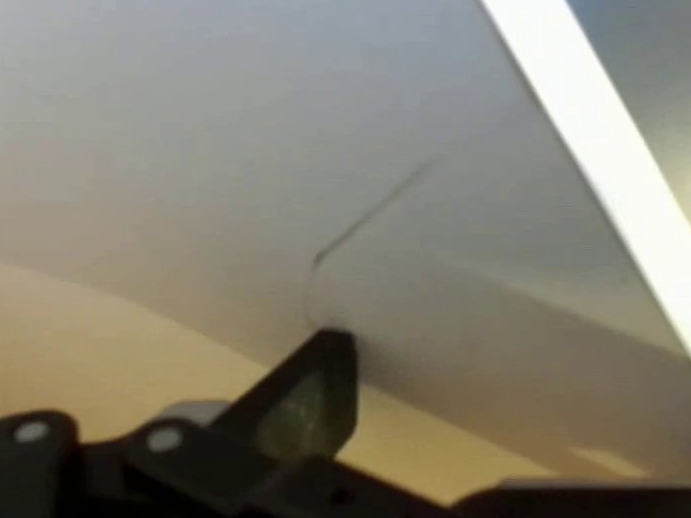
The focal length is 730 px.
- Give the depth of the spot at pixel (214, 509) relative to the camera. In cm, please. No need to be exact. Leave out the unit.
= 9
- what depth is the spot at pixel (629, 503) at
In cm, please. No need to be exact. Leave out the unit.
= 9
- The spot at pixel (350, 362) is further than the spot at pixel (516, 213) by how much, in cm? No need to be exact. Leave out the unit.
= 4
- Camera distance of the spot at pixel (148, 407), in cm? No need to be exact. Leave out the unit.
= 22
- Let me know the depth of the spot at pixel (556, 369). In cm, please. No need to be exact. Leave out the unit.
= 12
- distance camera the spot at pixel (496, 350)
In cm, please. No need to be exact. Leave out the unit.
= 13
